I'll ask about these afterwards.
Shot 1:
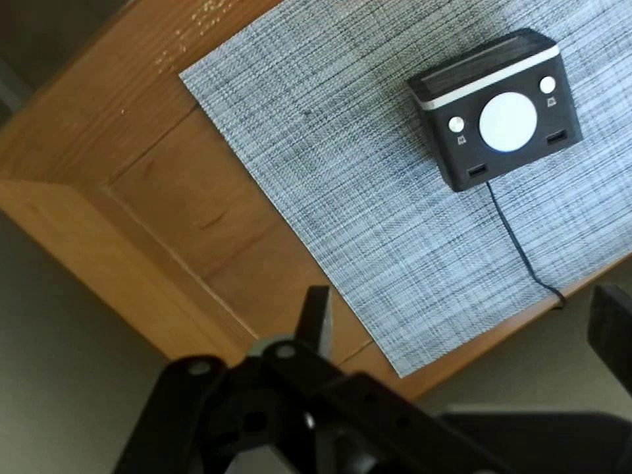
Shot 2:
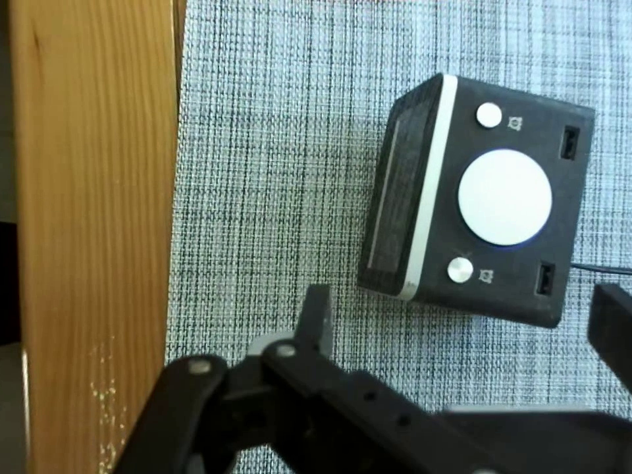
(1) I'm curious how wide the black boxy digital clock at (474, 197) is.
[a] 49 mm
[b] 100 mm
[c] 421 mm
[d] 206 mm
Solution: b
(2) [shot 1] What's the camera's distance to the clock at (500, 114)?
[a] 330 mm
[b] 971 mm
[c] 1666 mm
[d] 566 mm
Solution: a
